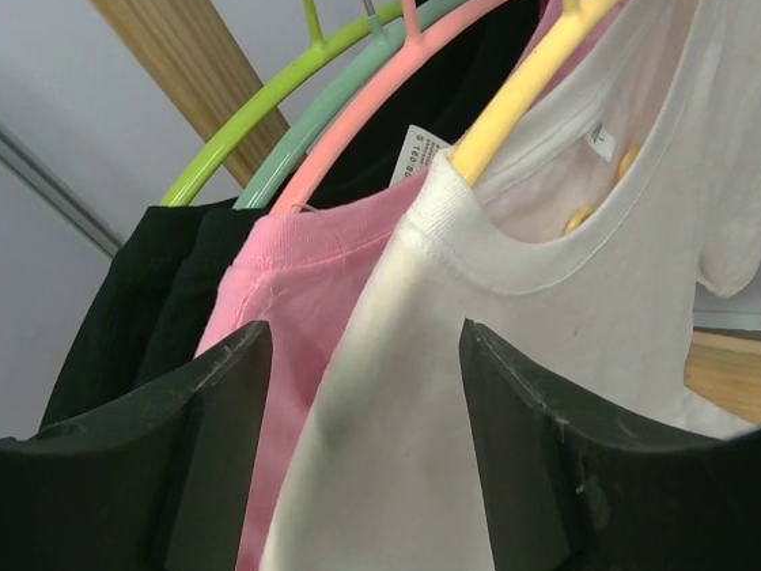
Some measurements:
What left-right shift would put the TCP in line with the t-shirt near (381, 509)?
0.5 centimetres to the right
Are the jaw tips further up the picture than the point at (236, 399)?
yes
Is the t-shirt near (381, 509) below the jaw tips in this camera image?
yes
